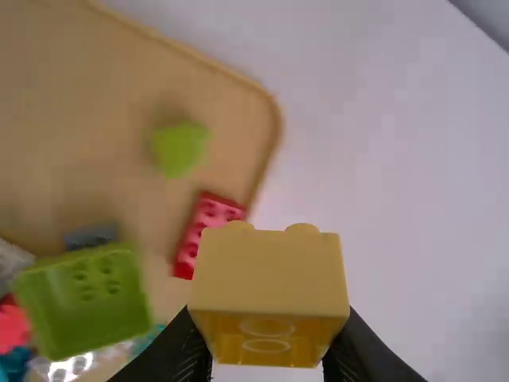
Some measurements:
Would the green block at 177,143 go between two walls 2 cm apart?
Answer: No.
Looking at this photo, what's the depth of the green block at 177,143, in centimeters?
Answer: 21.0
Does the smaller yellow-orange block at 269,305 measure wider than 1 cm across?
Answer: Yes.
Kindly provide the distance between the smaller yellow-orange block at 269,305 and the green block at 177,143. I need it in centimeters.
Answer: 16.8
